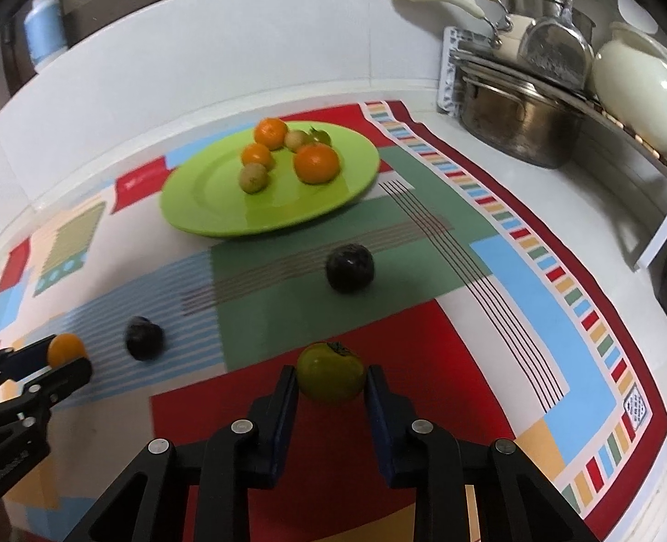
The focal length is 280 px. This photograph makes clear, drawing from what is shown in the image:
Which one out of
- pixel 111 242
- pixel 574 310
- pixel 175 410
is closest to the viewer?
pixel 175 410

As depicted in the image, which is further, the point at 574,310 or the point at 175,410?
the point at 574,310

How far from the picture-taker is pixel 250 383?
0.453 feet

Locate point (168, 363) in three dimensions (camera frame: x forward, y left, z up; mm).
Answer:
(145, 101, -55)

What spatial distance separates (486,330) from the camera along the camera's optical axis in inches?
5.98

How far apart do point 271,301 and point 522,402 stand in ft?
0.54

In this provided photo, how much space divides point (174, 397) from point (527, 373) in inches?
8.15

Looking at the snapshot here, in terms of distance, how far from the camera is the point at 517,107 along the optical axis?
0.851ft

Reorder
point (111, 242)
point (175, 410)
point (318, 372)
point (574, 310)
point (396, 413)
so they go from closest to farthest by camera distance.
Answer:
point (396, 413), point (318, 372), point (175, 410), point (574, 310), point (111, 242)

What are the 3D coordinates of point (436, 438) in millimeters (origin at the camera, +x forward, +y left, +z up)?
(66, -30, -47)

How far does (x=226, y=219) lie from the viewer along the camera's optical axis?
0.21 metres

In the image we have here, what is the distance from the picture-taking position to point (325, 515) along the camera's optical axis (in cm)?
9.3

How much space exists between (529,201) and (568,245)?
0.221 feet

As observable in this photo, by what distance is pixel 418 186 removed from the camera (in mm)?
251

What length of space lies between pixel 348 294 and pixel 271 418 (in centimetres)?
10.3

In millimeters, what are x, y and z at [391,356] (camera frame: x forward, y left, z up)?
(146, -32, -46)

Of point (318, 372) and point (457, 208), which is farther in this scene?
point (457, 208)

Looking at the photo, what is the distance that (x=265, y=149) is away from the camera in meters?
0.26

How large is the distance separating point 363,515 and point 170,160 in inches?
16.26

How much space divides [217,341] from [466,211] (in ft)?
0.72

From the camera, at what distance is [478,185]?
0.841ft

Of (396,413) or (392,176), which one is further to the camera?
(392,176)

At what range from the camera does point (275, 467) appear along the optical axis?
6.3 centimetres
